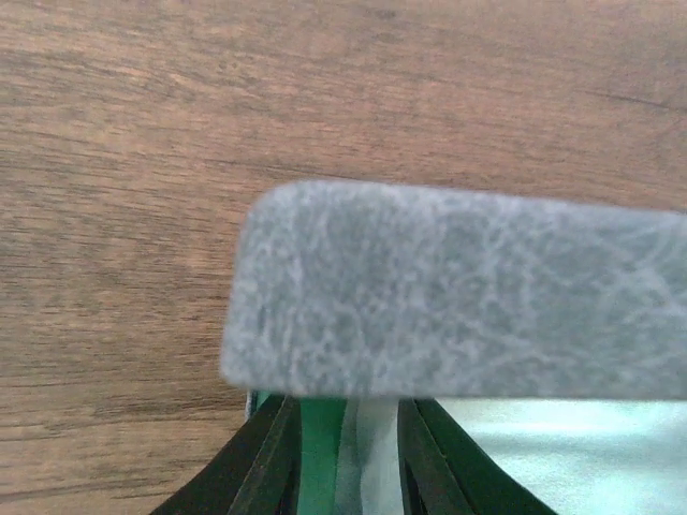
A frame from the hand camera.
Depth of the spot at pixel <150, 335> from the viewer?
11 cm
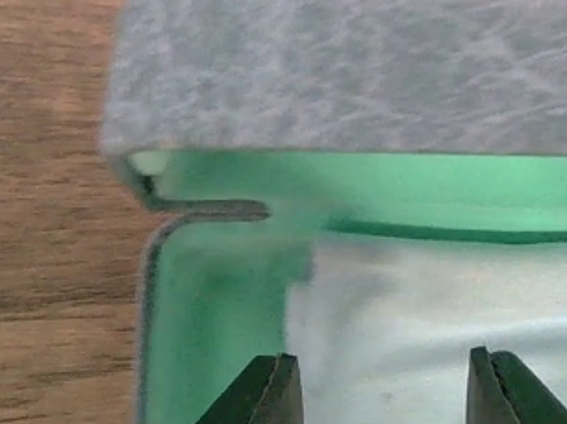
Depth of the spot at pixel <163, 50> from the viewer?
6 cm
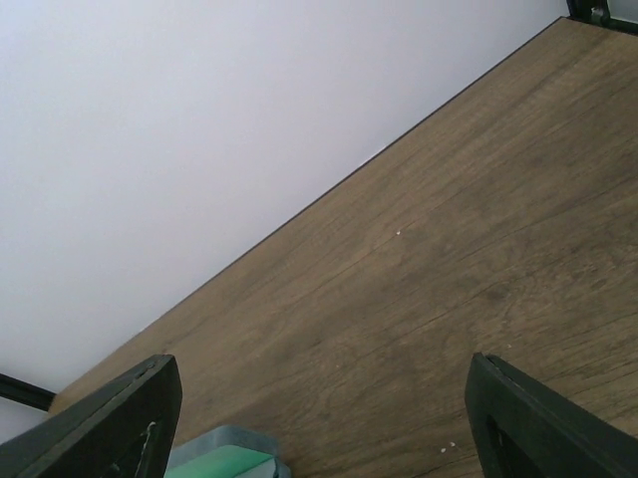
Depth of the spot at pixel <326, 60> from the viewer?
50 cm
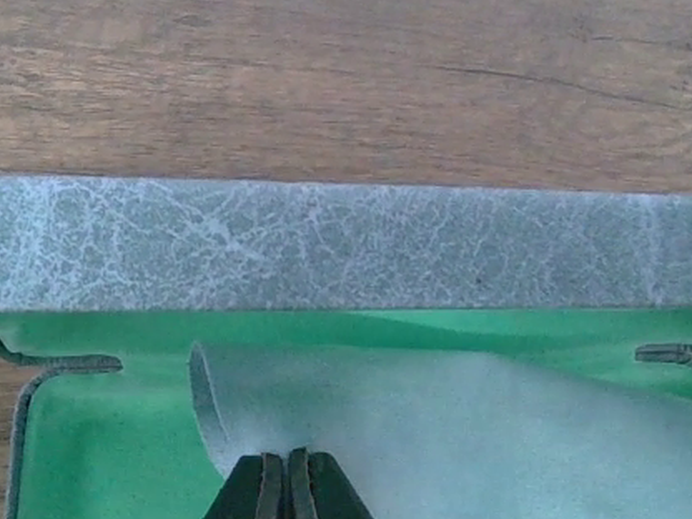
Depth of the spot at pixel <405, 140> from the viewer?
19 cm
